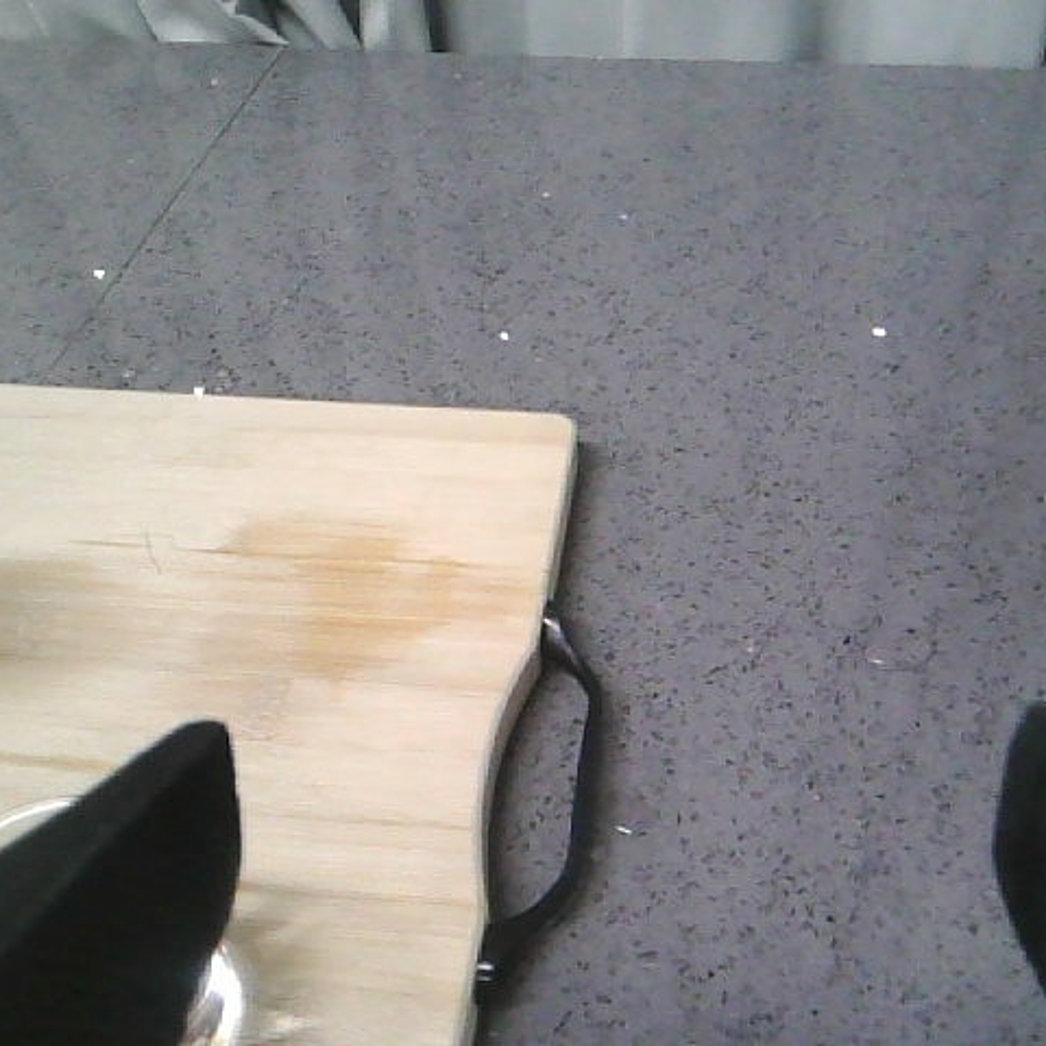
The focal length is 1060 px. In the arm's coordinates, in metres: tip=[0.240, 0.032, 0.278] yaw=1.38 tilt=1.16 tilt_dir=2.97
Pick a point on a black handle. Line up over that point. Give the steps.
Black handle: at (589, 759)
Where the gripper would land: below the picture
Offset right in the picture ≈ -0.021 m
Offset up in the picture ≈ 0.102 m
Picture right, in the arm's axes = (cos(yaw), sin(yaw)) = (cos(1.38), sin(1.38)) = (0.190, 0.982)
Picture up, in the arm's axes = (-sin(yaw), cos(yaw)) = (-0.982, 0.190)
Move = offset right · picture right + offset up · picture up = -0.021 · (0.190, 0.982) + 0.102 · (-0.982, 0.190) = (-0.104, -0.001) m
Target = tip + move = (0.240, 0.032) + (-0.104, -0.001) = (0.136, 0.031) m
Length of the move = √((-0.104)² + (-0.001)²) = 0.104 m
Lined up already (within 0.02 m)? 0.104 ≥ 0.02, so no
